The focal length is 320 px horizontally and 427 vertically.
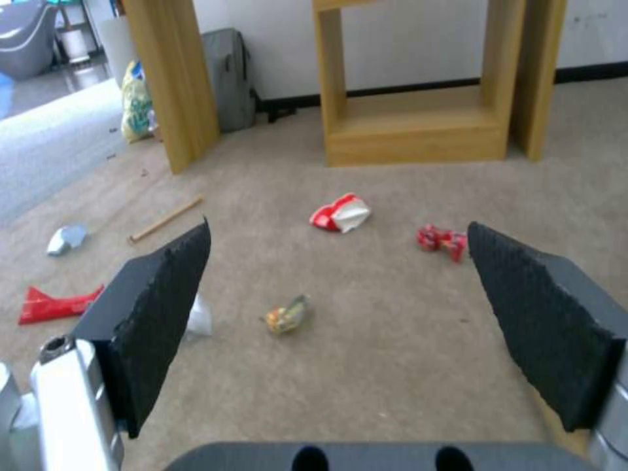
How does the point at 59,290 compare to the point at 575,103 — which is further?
the point at 575,103

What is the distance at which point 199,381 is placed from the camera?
1.939 feet

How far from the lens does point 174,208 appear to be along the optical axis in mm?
1125

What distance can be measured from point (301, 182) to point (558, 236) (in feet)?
2.410

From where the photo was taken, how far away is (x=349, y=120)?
1.199 metres

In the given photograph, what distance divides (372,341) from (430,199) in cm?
44.5

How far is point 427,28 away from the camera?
4.791 feet

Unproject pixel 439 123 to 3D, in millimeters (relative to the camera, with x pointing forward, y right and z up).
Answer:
(1050, 415, 278)

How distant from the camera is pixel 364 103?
1.330 metres

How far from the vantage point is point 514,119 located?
1.069 metres

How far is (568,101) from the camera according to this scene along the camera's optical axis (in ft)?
4.141

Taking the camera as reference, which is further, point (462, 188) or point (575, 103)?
point (575, 103)

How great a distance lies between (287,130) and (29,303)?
3.538ft

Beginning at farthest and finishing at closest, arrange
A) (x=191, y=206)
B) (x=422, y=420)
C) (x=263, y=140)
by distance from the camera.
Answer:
(x=263, y=140)
(x=191, y=206)
(x=422, y=420)

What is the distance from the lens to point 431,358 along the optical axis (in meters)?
0.550

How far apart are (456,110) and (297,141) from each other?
0.645 m

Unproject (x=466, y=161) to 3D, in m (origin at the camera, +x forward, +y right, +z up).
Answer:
(1.026, 0.491, 0.179)

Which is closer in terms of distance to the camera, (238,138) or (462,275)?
(462,275)

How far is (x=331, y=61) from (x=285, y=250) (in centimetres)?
60.7

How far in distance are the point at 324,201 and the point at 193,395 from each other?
0.576 meters

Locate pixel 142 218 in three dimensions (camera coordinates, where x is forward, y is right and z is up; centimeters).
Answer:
(110.5, -60.6, 4.1)

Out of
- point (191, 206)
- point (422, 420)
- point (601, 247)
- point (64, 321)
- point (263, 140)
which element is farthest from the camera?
point (263, 140)

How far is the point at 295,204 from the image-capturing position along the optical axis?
100.5 centimetres
